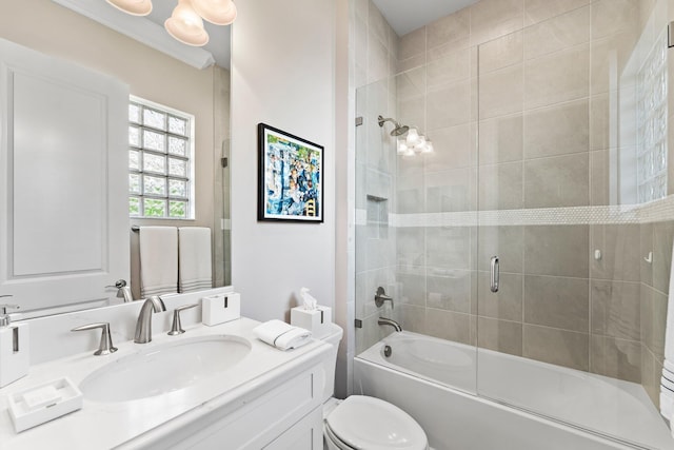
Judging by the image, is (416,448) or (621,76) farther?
(621,76)

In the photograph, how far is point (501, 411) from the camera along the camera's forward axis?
54.8 inches

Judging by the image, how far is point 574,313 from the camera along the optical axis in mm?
1742

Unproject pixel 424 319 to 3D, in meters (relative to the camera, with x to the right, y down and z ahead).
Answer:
(0.66, 0.71, 2.19)

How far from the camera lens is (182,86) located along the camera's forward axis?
1.12 metres

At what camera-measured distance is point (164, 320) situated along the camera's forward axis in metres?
1.05

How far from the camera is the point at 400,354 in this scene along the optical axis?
2.00 m

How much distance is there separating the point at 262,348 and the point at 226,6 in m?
1.23

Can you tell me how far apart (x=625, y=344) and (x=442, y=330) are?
964 mm

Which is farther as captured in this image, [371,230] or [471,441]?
[371,230]

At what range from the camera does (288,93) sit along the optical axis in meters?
1.58

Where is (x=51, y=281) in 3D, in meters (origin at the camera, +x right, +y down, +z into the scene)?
(-0.79, 0.16, 0.81)

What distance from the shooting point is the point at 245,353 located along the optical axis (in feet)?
3.09

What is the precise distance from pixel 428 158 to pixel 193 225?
1.66 m

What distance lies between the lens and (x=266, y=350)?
0.89 m

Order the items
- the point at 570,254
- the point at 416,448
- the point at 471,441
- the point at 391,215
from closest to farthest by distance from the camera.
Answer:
the point at 416,448, the point at 471,441, the point at 570,254, the point at 391,215

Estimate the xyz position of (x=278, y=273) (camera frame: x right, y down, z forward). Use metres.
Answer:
(-0.31, 0.25, 1.53)

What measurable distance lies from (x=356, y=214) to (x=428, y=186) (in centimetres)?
58

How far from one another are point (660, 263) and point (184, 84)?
215 cm

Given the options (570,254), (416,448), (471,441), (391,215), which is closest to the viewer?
(416,448)

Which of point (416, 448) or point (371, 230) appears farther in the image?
point (371, 230)

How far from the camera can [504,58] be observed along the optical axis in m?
2.01

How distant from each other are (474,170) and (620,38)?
973 millimetres
